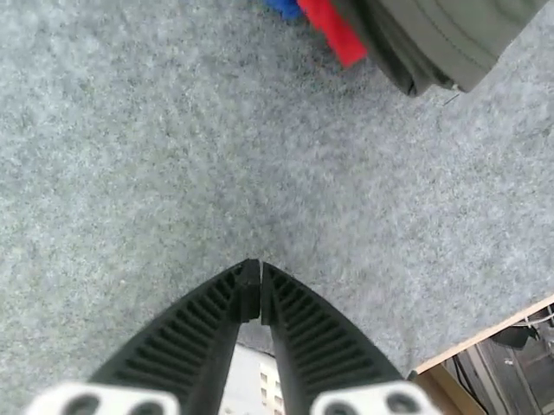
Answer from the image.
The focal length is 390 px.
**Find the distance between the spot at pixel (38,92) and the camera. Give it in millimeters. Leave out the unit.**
209

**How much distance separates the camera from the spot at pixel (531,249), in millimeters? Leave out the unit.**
240

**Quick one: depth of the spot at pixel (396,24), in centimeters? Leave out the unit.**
15.2

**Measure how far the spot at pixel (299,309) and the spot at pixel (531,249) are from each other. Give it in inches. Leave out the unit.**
7.7

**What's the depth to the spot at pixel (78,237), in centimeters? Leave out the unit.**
22.1

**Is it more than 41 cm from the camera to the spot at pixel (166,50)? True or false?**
false

